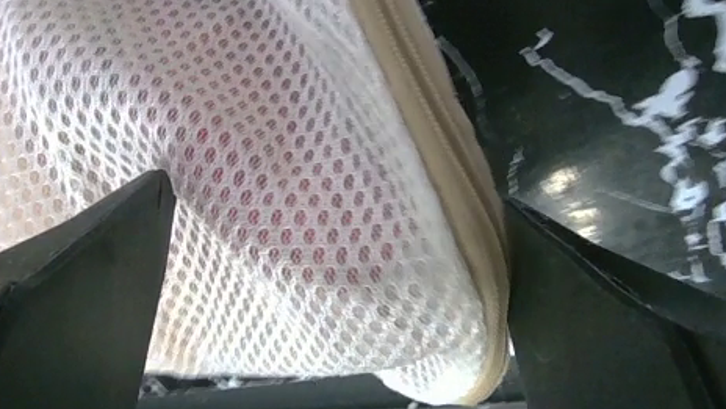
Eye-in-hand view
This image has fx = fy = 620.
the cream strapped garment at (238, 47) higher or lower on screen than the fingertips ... higher
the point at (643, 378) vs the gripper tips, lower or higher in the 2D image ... lower
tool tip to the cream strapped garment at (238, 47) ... 4.5 cm
